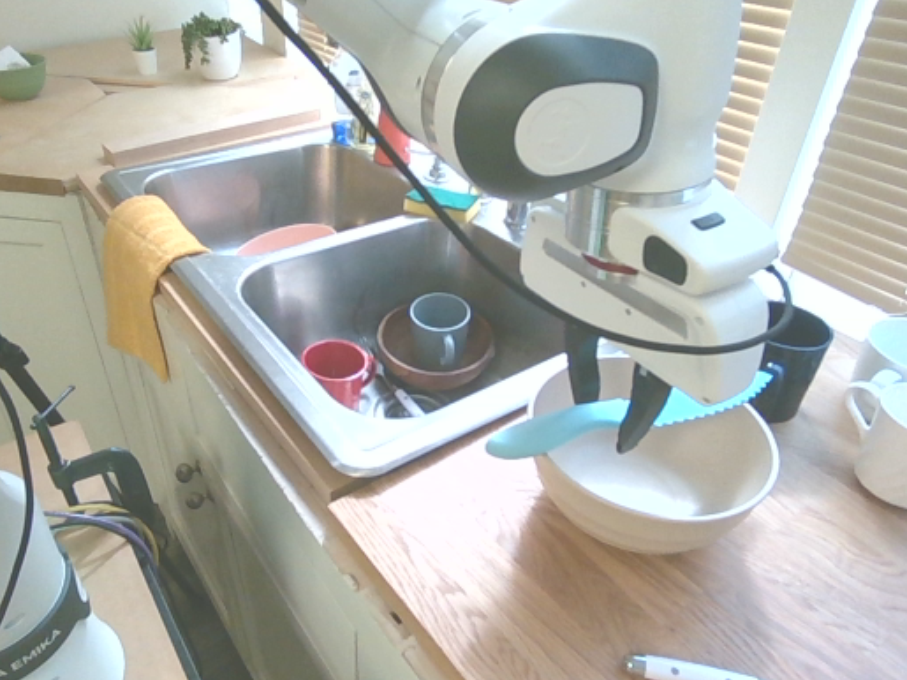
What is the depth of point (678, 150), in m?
0.387
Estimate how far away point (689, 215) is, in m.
0.401
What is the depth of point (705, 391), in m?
0.415
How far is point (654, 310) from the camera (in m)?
0.439
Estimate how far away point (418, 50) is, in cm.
39.7
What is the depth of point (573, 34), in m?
0.335
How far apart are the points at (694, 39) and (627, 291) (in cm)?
15.9
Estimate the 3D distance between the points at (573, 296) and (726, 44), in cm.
19.5
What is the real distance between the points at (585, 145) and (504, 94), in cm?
5.2
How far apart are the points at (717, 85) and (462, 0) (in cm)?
14.9
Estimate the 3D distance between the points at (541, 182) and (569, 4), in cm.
8.5
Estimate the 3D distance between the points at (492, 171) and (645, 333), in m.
0.169
